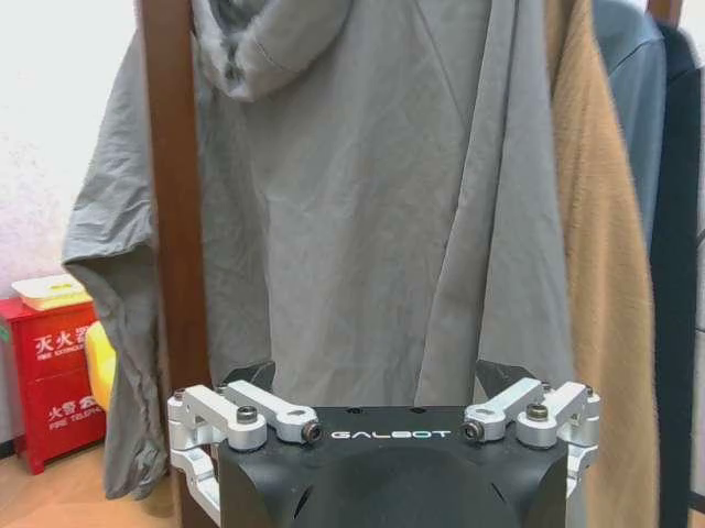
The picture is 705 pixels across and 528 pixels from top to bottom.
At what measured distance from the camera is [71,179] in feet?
4.913

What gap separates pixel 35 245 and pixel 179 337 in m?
1.421

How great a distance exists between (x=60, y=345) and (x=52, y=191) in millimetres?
548

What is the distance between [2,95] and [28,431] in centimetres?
104.5

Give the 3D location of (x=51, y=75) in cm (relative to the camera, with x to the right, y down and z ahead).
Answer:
(-99.3, -63.8, 140.2)

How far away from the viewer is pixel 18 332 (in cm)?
119.7

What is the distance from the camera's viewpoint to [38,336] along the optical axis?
1227 mm

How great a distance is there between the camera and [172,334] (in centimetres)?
35.7

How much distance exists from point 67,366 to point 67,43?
105.8 centimetres

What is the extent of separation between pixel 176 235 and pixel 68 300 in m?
1.157

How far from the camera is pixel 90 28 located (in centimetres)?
147.4

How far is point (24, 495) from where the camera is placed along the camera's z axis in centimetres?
123.0

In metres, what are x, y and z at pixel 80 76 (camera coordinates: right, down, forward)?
(-0.940, -0.667, 1.472)

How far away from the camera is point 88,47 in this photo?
1.474 m

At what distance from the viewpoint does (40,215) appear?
56.79 inches

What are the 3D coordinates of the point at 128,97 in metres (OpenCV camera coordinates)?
(-0.193, -0.148, 0.367)

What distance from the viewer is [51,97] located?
1416 millimetres
